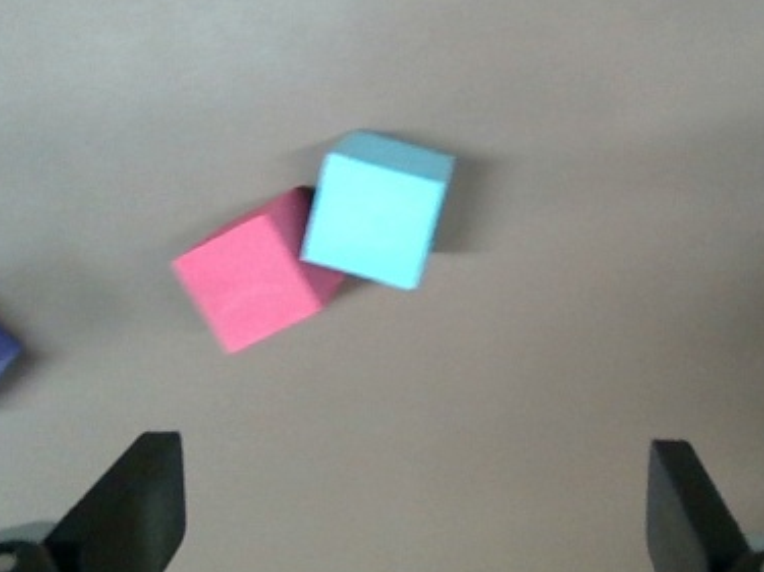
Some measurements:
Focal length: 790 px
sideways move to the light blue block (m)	left 0.033
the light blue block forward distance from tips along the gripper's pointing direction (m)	0.235
